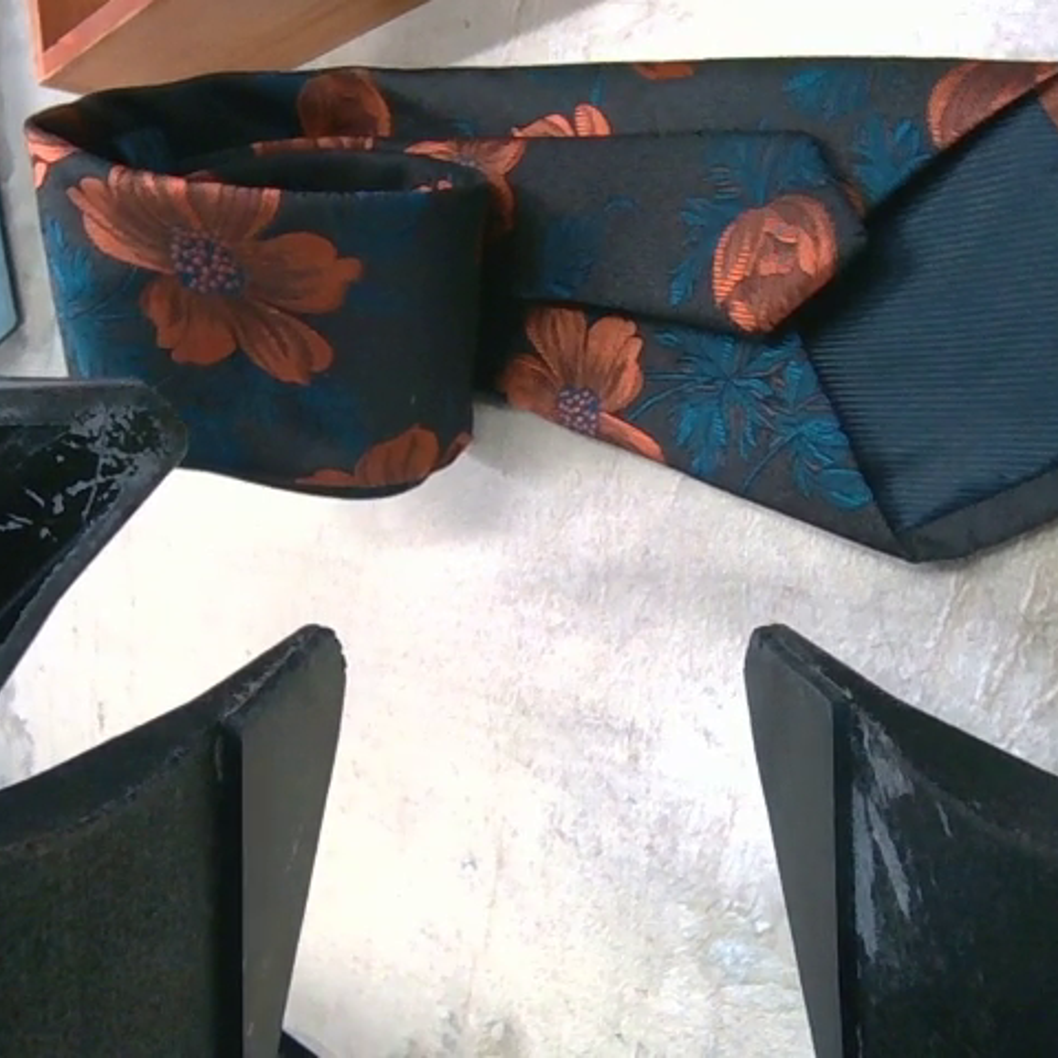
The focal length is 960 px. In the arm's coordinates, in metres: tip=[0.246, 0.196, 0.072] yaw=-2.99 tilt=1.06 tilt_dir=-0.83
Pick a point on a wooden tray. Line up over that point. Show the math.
Wooden tray: at (84, 65)
Going straight down, the gripper lands at: (738, 606)
Gap right in the picture ≈ -0.164 m
Gap up in the picture ≈ 0.131 m
Picture right, in the arm's axes = (cos(yaw), sin(yaw)) = (cos(-2.99), sin(-2.99)) = (-0.989, -0.151)
Picture up, in the arm's axes = (-sin(yaw), cos(yaw)) = (0.151, -0.989)
Move = gap right · picture right + gap up · picture up = -0.164 · (-0.989, -0.151) + 0.131 · (0.151, -0.989) = (0.182, -0.105) m
New position = tip + move = (0.246, 0.196) + (0.182, -0.105) = (0.428, 0.091) m
Length of the move = √(0.182² + (-0.105)²) = 0.210 m
Lined up before the move (within 0.02 m)? 0.210 ≥ 0.02, so no
